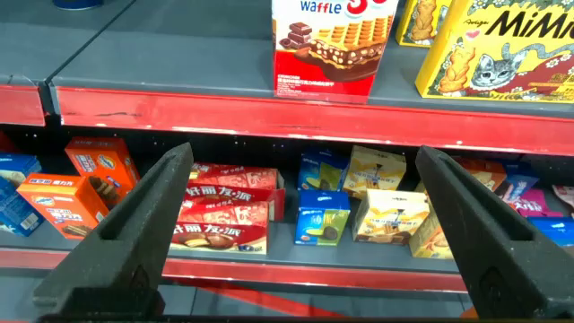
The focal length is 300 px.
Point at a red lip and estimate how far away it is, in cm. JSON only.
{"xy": [269, 109], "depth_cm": 30.0}
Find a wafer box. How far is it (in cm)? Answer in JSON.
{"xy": [330, 45], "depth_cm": 25.8}
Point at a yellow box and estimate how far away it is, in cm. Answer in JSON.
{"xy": [507, 49], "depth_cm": 27.7}
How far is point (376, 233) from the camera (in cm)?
61.5
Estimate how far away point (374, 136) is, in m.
0.32
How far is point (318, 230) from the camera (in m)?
0.59
